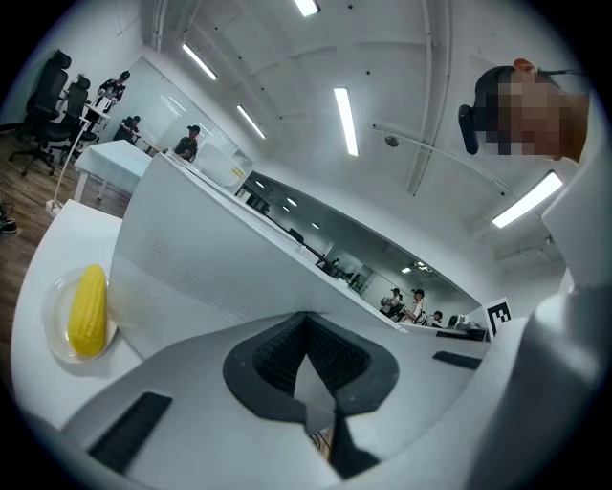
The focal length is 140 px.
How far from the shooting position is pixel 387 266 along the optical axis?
4724 millimetres

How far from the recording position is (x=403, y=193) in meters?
2.997

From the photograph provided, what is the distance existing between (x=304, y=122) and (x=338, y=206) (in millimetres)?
2592

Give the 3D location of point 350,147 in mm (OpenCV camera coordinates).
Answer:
(776, -1634, 2181)

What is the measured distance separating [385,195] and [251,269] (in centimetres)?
383.5

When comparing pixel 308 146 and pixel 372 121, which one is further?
pixel 308 146

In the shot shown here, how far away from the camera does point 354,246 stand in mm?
5024

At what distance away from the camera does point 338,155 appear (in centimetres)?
375.9

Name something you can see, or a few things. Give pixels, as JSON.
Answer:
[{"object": "small plate", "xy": [57, 337]}]

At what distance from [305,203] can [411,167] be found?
12.526 ft

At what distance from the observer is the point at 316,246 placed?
5287 millimetres

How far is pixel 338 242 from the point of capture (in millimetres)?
5157

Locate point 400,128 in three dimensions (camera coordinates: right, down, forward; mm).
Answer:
(1699, -2041, 1915)

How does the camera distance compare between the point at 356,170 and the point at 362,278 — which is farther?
the point at 362,278

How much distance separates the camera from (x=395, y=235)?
9.761 feet

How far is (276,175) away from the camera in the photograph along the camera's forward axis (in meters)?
4.695

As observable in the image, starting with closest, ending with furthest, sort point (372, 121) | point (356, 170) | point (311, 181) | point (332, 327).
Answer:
1. point (332, 327)
2. point (372, 121)
3. point (356, 170)
4. point (311, 181)

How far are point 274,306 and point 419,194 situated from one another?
403.1 cm
